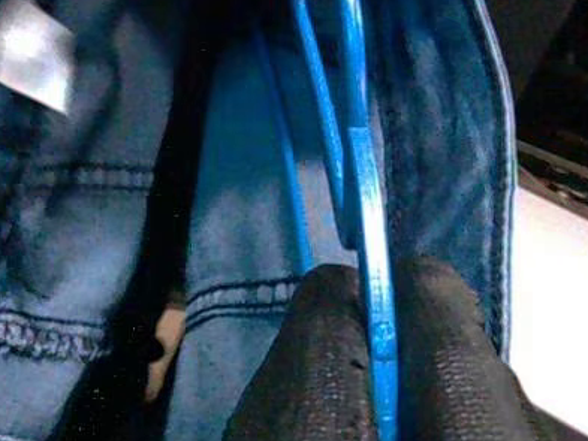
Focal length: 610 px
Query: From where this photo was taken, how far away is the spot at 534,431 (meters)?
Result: The distance from the camera to the spot at 534,431 is 0.061 m.
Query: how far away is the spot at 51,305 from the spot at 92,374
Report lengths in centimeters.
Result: Taking depth into account, the spot at 92,374 and the spot at 51,305 are 2.5 cm apart.
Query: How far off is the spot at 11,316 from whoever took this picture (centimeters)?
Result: The z-distance from the camera to the spot at 11,316 is 18.5 cm.
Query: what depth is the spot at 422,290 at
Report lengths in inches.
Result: From the viewpoint of this photo, the spot at 422,290 is 3.0 in away.
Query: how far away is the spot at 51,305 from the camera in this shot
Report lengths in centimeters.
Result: The estimated depth of the spot at 51,305 from the camera is 19.0 cm.
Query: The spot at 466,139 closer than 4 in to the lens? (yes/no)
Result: no
